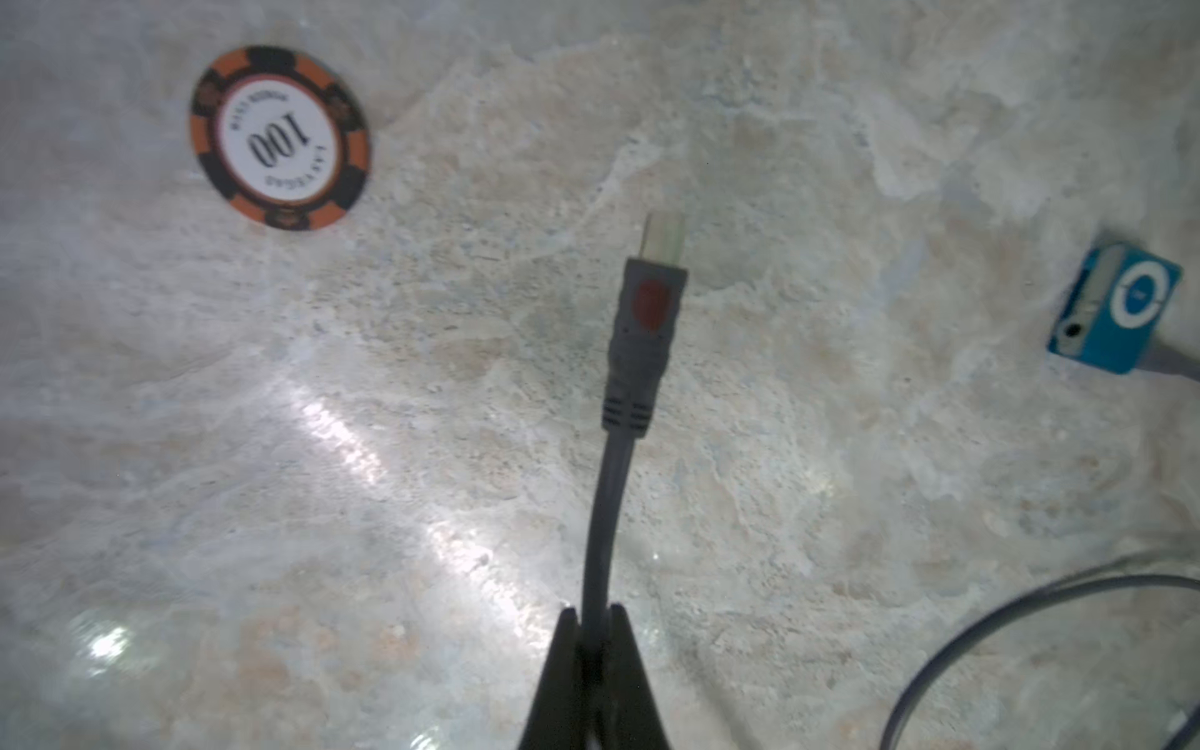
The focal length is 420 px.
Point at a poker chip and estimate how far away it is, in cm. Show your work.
Position in the image: (281, 144)
Edge pixels: (222, 195), (337, 80)
Size in the image = √((337 − 222)² + (195 − 80)²) = 163 px
Actual size ≈ 4.1 cm
Distance from the camera = focal length × actual size ÷ size in the image = 420 × 4.1 ÷ 163 = 10.6 cm
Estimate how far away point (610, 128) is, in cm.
12.6
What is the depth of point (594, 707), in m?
0.076
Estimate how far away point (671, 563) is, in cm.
16.0
